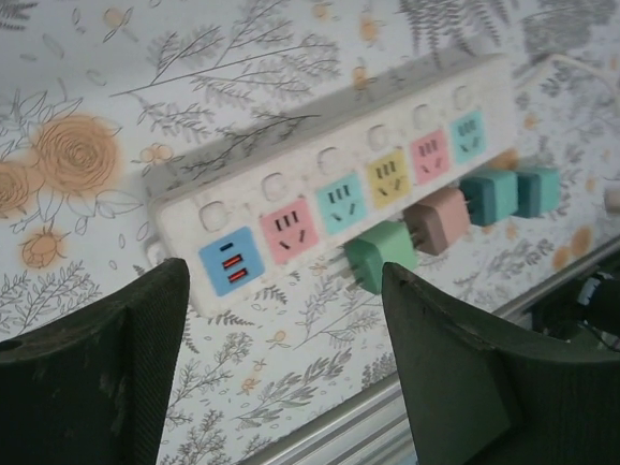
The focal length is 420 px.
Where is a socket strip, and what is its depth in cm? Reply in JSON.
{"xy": [247, 224], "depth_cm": 25.5}
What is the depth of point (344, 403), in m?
0.36
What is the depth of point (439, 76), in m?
0.32
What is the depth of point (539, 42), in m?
0.39
